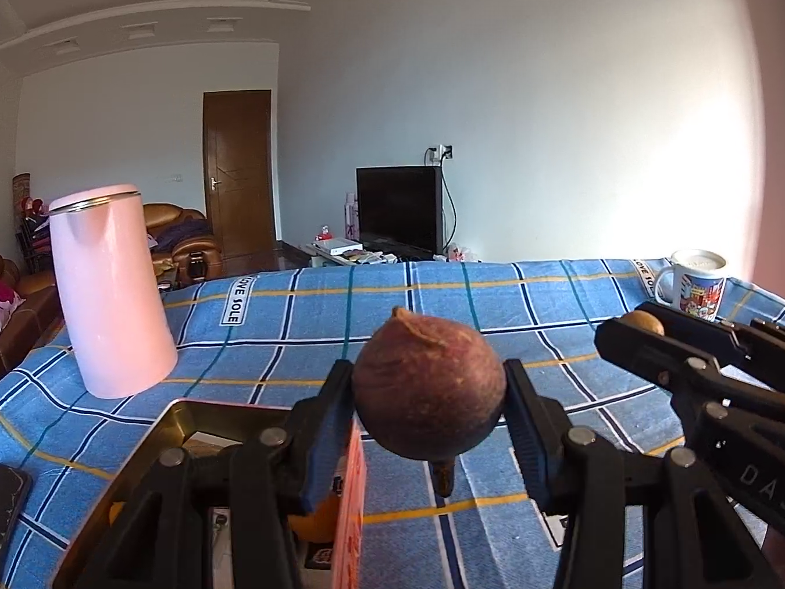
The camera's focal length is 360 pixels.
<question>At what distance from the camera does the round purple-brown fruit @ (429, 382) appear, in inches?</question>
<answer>3.5 in.</answer>
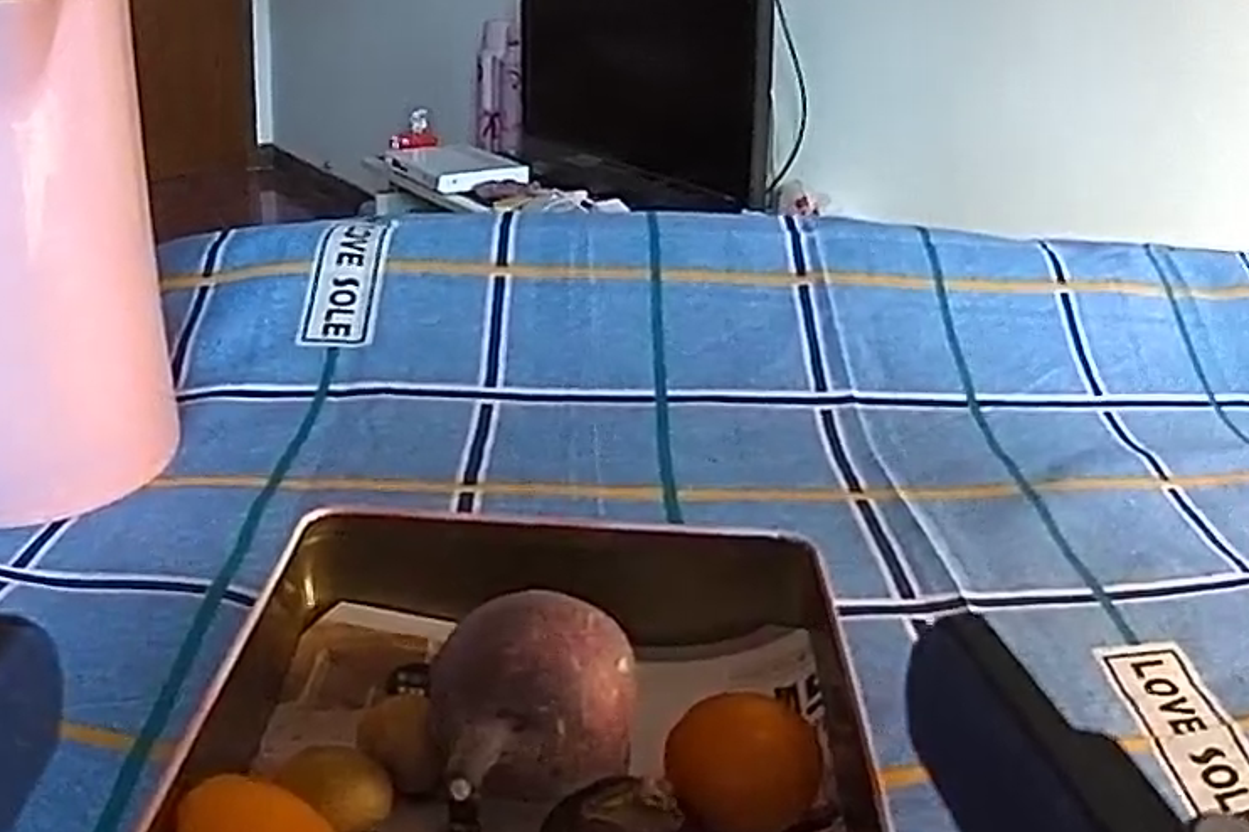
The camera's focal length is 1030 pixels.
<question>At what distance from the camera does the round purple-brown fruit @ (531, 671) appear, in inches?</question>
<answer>8.5 in.</answer>
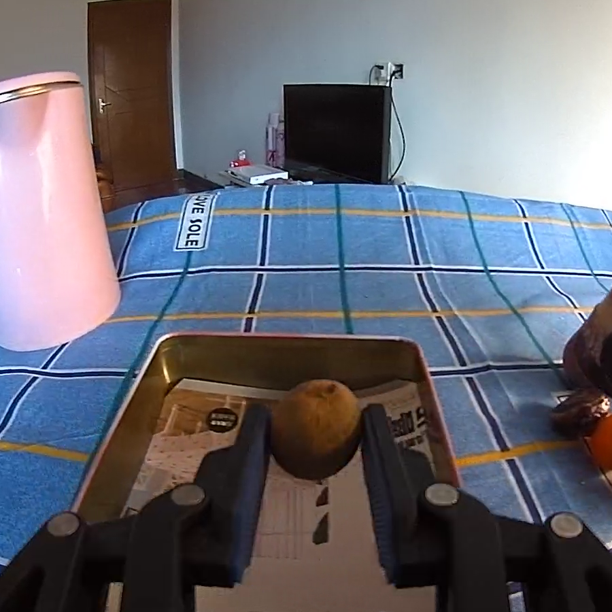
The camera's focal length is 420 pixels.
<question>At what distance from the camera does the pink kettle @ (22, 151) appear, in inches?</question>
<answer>8.9 in.</answer>
